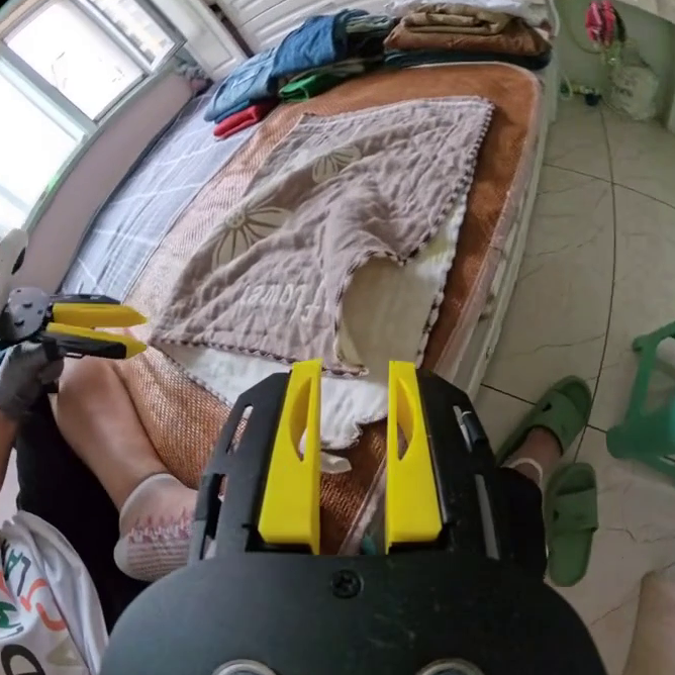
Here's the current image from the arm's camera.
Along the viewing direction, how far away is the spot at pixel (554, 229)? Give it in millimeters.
It's about 722 millimeters away.
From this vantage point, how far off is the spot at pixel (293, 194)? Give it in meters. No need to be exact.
I'd say 0.39 meters.
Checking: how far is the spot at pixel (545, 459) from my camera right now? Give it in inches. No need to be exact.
Its depth is about 18 inches.
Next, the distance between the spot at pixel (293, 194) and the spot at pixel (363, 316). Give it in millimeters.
257 millimeters
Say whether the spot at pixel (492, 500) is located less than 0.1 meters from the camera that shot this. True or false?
True.
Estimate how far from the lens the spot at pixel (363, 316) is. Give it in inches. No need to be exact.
About 10 inches.
